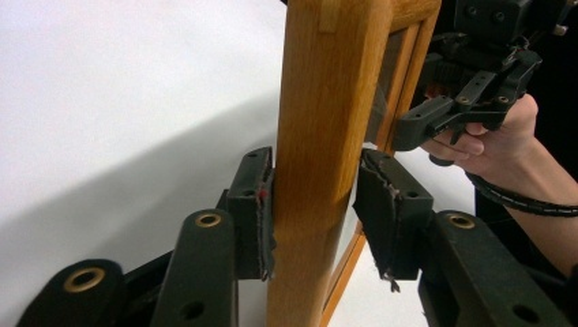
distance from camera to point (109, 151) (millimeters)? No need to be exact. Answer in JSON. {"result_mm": 185}
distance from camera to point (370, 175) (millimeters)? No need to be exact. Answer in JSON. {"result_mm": 86}
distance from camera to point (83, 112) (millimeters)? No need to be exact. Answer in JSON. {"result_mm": 194}
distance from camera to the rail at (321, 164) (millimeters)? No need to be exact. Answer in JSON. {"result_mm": 79}
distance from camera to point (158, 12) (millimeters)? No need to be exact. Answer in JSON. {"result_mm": 311}
